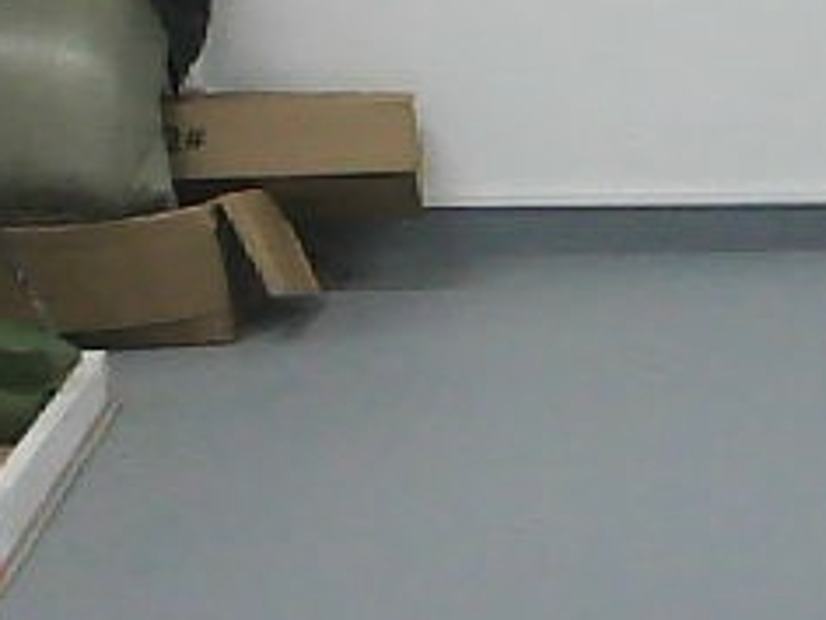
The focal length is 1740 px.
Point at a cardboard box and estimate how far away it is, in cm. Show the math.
Location: (323, 152)
Edges: (294, 92), (294, 215)
Size in pixels = 215 - 92 = 123 px
Actual size ~ 22.9 cm
Depth = focal length * actual size / size in pixels = 1740 * 22.9 / 123 = 324.0 cm
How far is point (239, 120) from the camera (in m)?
3.240
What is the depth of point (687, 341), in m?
3.097
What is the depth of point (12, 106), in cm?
289.0
